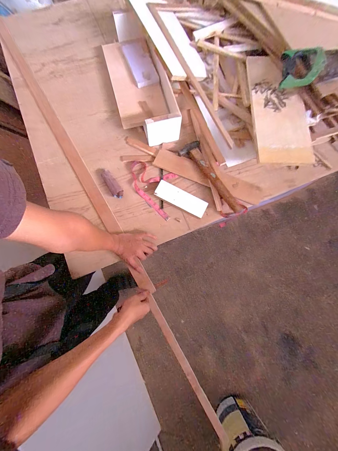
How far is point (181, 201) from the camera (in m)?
0.645
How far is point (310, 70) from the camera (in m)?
0.535
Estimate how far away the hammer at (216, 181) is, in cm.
65.6
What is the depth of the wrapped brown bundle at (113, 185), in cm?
66.4
